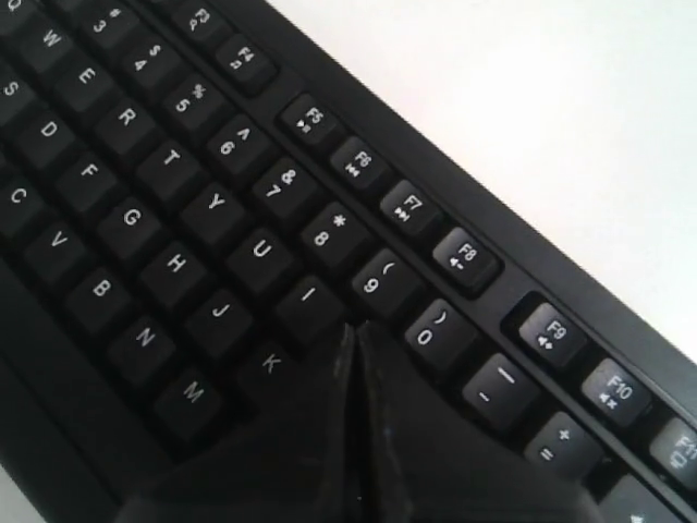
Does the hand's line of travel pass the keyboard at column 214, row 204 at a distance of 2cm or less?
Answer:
No
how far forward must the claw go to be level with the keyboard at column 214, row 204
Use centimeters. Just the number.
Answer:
4
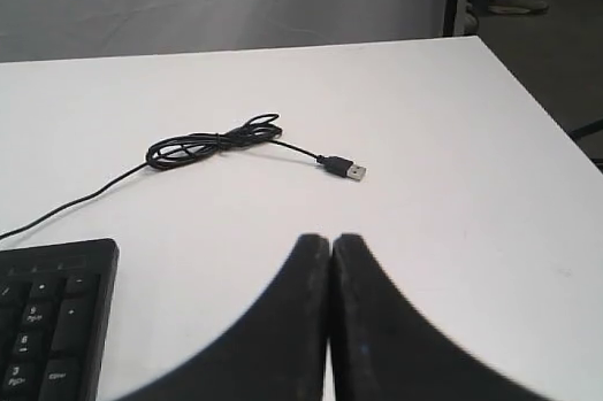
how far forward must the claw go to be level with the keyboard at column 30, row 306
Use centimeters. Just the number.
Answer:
16
